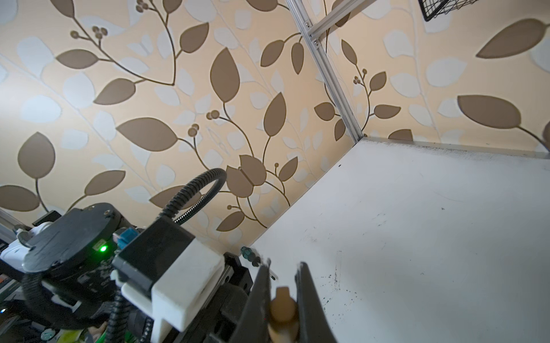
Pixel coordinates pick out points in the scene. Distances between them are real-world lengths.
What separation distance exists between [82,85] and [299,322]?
75.1cm

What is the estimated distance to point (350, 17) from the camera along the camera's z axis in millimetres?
543

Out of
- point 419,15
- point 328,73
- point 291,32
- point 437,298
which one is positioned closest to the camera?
point 437,298

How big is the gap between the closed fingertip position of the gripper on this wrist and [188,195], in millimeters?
93

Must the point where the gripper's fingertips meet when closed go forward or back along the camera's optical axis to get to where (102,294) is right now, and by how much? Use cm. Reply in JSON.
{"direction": "forward", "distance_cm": 5.9}

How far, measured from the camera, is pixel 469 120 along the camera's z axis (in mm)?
460

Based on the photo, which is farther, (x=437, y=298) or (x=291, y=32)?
(x=291, y=32)

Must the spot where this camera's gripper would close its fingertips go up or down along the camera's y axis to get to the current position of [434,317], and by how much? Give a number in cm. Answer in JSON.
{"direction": "down", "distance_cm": 16.6}

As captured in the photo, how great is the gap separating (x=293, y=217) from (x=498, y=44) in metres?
0.606

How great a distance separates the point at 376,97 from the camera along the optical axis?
649 mm

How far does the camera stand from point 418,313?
1.007 feet

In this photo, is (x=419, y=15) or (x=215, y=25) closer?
(x=419, y=15)

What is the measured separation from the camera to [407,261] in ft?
1.212

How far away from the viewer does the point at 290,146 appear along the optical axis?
0.766 meters

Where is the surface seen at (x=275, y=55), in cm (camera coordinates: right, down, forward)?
(-2.4, -37.1, 68.2)

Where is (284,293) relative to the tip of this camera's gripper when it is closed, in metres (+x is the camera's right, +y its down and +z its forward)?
(0.002, -0.005, -0.021)

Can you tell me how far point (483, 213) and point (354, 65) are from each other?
0.505 meters

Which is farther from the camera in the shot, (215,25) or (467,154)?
(215,25)

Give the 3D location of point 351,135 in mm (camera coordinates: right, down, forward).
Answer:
(309, -127, 851)

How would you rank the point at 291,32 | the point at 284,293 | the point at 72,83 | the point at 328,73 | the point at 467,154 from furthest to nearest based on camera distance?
the point at 328,73, the point at 291,32, the point at 72,83, the point at 467,154, the point at 284,293

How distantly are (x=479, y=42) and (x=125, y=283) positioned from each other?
0.601 metres

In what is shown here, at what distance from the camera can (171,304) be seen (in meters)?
0.090

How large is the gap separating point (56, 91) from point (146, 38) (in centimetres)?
26.0

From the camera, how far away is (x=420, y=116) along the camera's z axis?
559mm

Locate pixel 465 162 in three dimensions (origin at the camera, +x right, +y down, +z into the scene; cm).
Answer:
(43.0, -0.8, 45.1)

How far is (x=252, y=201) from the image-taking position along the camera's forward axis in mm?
752

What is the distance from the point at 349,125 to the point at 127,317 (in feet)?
2.757
